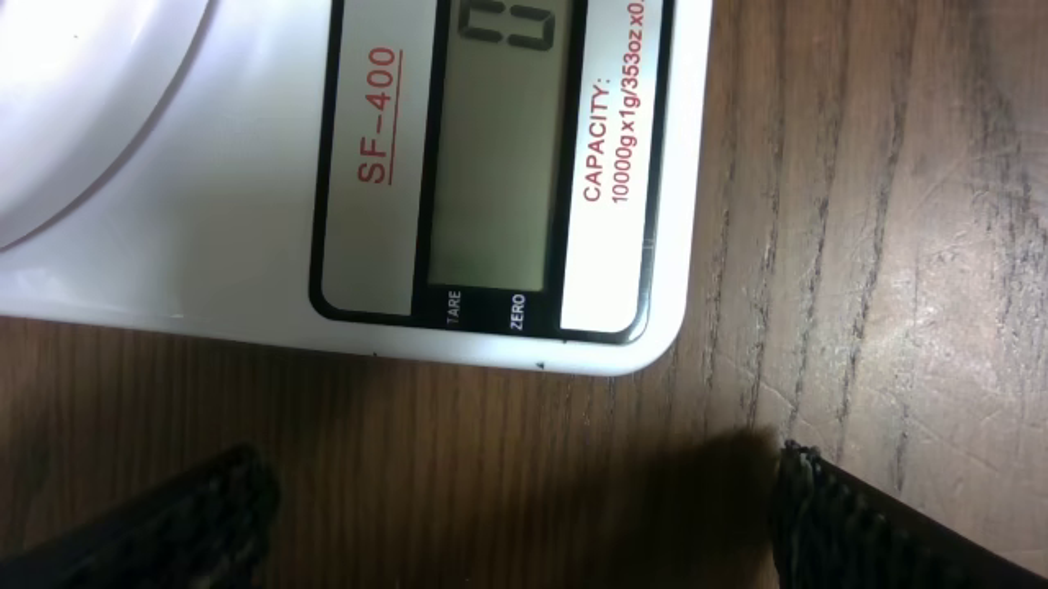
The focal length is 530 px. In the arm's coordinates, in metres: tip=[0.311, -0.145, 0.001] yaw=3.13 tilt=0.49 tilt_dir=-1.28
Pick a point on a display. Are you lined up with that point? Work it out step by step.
Display: pixel (508, 38)
Spot straight below the gripper: (531, 463)
Offset right in the image: about -0.002 m
Offset up in the image: about 0.076 m
Image right, in the arm's axes = (cos(yaw), sin(yaw)) = (cos(3.13), sin(3.13)) = (-1.000, 0.012)
Image up, in the arm's axes = (-sin(yaw), cos(yaw)) = (-0.012, -1.000)
Move = offset right * image right + offset up * image up = -0.002 * (-1.000, 0.012) + 0.076 * (-0.012, -1.000) = (0.001, -0.076) m
Target = tip + move = (0.311, -0.145) + (0.001, -0.076) = (0.312, -0.221) m
Length of the move = sqrt(0.001^2 + (-0.076)^2) = 0.076 m
Lined up (within 0.02 m)? 0.076 >= 0.02, so no
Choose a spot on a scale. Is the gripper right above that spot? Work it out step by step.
Scale: pixel (357, 177)
Spot straight below the gripper: (531, 463)
Offset right in the image: about -0.027 m
Offset up in the image: about 0.053 m
Image right, in the arm's axes = (cos(yaw), sin(yaw)) = (cos(3.13), sin(3.13)) = (-1.000, 0.012)
Image up, in the arm's axes = (-sin(yaw), cos(yaw)) = (-0.012, -1.000)
Move = offset right * image right + offset up * image up = -0.027 * (-1.000, 0.012) + 0.053 * (-0.012, -1.000) = (0.026, -0.053) m
Target = tip + move = (0.311, -0.145) + (0.026, -0.053) = (0.337, -0.198) m
Length of the move = sqrt(0.026^2 + (-0.053)^2) = 0.059 m
Lined up (within 0.02 m)? 0.059 >= 0.02, so no
